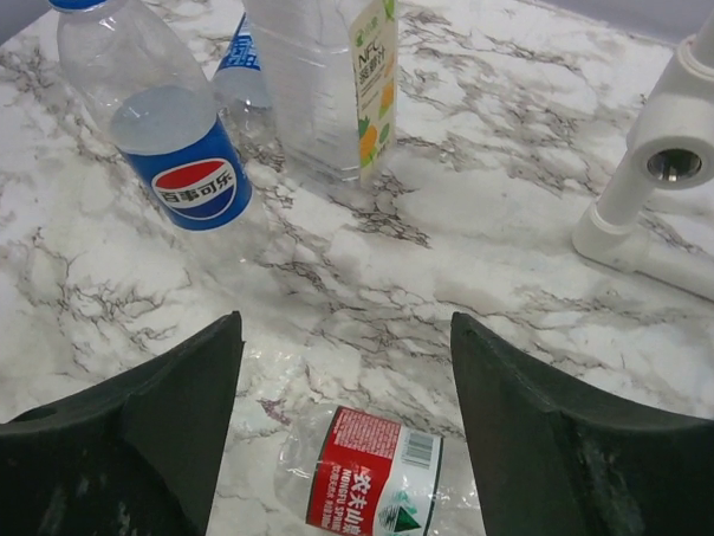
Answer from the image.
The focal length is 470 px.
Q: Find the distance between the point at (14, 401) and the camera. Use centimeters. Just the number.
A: 33.8
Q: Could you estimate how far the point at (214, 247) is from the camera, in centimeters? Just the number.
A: 34.1
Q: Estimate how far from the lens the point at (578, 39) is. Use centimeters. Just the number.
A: 47.1
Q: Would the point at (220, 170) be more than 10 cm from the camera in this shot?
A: yes
